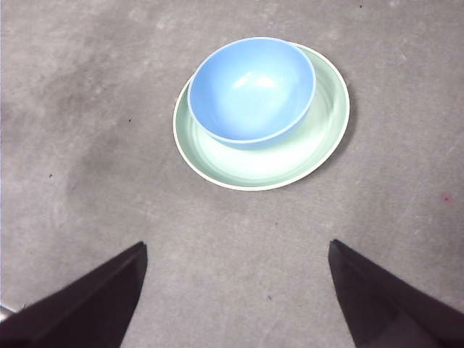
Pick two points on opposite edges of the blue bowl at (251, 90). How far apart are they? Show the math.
True span ≈ 13.4 cm
Edges: (209, 134), (296, 47)
Span in pixels = √((296 - 209)² + (134 - 47)²) = 123 px
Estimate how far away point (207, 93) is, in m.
0.391
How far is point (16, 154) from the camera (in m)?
0.447
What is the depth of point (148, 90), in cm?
44.9
